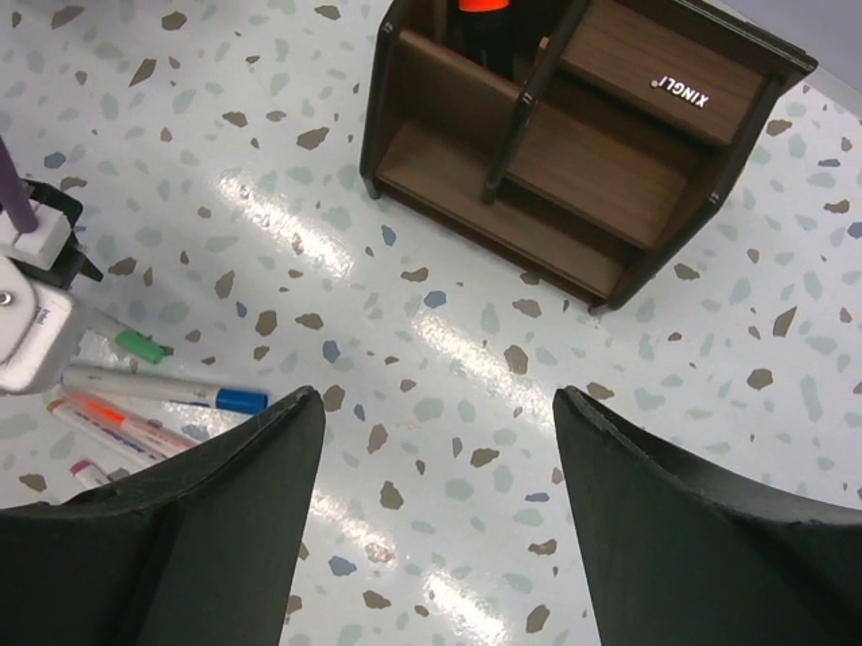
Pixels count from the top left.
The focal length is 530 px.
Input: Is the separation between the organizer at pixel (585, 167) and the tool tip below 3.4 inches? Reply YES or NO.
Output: NO
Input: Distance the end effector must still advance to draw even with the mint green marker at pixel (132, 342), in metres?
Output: around 0.143 metres
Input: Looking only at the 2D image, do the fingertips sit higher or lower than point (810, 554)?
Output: higher
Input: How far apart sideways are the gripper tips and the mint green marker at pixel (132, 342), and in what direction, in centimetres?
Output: left 21.1 centimetres
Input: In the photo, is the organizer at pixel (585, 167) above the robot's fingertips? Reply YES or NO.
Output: YES
